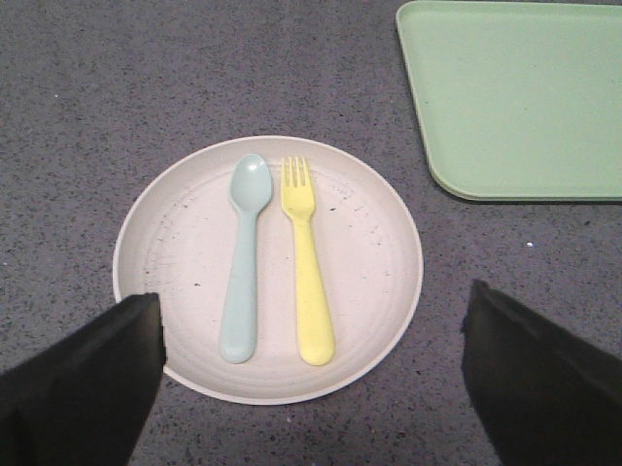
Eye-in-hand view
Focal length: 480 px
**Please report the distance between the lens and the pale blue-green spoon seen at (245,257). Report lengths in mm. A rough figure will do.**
328

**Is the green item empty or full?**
The part of it in view is empty.

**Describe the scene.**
A round, off-white plate sits on a dark speckled surface, with a pale blue spoon and a yellow fork lying side by side on it. Part of a light green tray is visible at the upper right. Dark gripper fingers show at the lower left and right edges.

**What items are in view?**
Plate, spoon, fork, green tray

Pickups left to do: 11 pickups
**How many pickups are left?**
There are 11 pickups left.

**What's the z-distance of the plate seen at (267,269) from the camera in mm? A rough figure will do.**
335

